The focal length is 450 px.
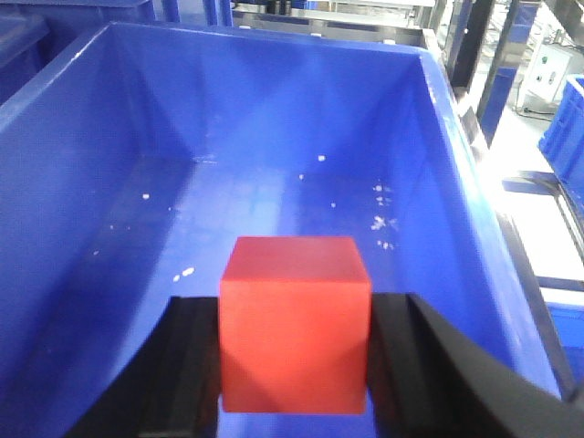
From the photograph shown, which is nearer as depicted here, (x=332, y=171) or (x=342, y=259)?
(x=342, y=259)

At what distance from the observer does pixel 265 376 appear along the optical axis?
0.349 feet

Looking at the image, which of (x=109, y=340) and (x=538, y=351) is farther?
(x=109, y=340)

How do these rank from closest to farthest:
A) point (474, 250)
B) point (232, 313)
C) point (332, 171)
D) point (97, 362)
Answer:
point (232, 313), point (474, 250), point (97, 362), point (332, 171)

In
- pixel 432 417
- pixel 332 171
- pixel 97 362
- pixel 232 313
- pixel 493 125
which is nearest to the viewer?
pixel 432 417

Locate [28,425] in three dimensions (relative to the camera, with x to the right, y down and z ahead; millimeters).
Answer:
(-192, 160, 332)

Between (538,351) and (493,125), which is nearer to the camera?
(538,351)

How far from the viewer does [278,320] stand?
10.3 centimetres

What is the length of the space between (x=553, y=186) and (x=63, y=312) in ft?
3.084

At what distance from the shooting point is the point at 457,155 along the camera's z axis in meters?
0.336

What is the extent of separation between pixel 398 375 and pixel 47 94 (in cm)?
37.9

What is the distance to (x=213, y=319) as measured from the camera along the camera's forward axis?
101 mm

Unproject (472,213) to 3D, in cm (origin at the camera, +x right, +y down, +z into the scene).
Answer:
(11.4, 0.5, 28.9)

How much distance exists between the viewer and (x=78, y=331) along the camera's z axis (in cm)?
38.9

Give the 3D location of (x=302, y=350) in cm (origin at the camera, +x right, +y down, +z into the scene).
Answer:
(0.2, 3.4, 10.5)

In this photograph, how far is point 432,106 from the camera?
398mm

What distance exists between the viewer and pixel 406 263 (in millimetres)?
435

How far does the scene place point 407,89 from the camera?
0.487 meters

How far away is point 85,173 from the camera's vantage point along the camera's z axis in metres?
0.438

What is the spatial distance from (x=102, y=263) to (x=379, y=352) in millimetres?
403

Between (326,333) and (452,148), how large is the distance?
0.900ft

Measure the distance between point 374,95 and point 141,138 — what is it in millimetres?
282

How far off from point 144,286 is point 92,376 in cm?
9.0
